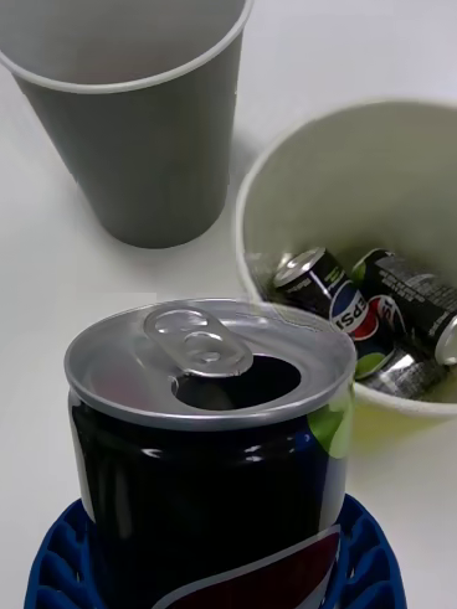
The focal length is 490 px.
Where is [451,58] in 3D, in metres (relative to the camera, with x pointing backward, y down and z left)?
(-0.666, -0.322, -0.292)

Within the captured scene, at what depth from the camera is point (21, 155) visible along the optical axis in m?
0.61

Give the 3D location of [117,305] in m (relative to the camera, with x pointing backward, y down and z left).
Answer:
(-0.508, 0.002, 0.116)

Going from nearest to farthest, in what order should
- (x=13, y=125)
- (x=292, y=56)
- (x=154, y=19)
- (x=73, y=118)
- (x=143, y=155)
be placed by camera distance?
1. (x=73, y=118)
2. (x=143, y=155)
3. (x=154, y=19)
4. (x=13, y=125)
5. (x=292, y=56)

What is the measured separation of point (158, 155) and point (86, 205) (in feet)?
0.65

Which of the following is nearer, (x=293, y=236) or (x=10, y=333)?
(x=293, y=236)

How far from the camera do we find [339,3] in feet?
2.37

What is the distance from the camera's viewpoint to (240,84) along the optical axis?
2.147ft

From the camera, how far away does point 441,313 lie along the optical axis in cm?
34.7

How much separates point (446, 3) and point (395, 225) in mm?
503

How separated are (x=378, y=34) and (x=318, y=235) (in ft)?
1.45

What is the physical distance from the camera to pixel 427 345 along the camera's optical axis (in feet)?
1.16

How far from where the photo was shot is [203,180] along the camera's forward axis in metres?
0.47

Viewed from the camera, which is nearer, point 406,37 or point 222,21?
point 222,21

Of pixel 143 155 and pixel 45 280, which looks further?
pixel 45 280

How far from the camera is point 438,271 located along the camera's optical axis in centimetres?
40.2

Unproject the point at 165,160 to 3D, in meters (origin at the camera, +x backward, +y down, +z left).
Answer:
(-0.411, -0.119, 0.052)

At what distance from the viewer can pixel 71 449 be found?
17.10 inches

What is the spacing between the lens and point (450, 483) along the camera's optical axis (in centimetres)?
42.2

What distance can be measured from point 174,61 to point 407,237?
29.2 cm

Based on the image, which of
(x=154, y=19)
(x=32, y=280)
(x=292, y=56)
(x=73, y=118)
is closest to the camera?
(x=73, y=118)

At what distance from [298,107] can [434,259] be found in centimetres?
32.4

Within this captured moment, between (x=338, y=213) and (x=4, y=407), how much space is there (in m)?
0.35
